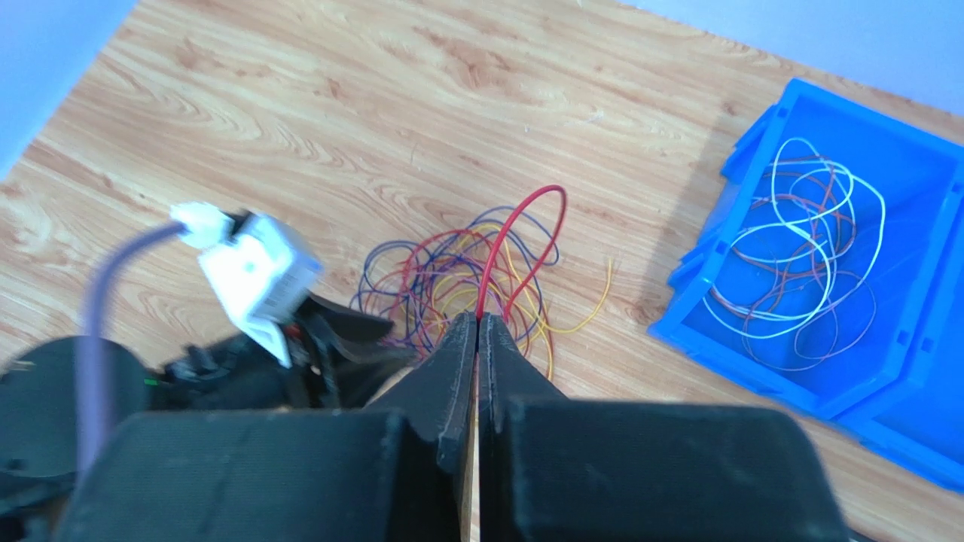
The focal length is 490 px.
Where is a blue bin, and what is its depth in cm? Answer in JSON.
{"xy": [908, 162], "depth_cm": 40.8}
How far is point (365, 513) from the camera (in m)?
0.031
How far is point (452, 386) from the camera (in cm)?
8.8
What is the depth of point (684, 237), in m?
0.492
